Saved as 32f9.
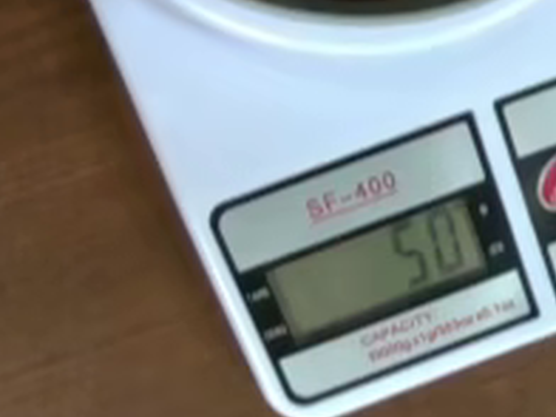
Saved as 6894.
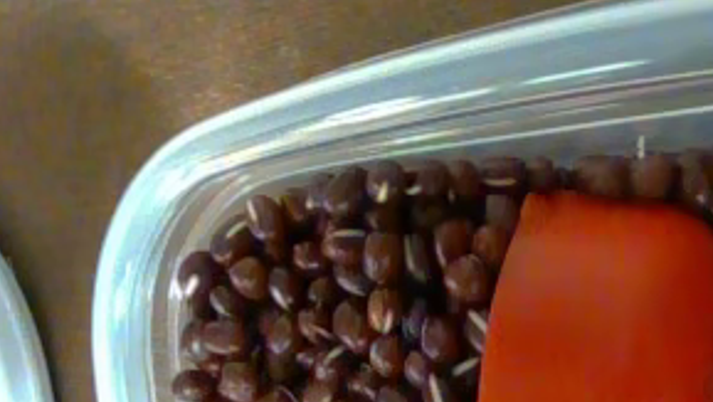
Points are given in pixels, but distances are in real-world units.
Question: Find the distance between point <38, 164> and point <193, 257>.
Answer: 0.17 metres

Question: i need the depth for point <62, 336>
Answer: 0.28 metres

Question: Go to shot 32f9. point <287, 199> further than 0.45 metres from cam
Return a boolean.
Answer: false

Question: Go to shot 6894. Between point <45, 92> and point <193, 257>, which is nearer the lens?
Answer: point <193, 257>

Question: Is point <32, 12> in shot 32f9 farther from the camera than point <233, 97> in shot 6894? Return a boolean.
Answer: true

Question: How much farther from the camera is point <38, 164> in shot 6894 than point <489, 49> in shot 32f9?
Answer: 0.06 metres

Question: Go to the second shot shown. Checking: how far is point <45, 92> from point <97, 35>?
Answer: 0.03 metres

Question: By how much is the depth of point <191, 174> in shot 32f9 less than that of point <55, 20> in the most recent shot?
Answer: 0.04 metres

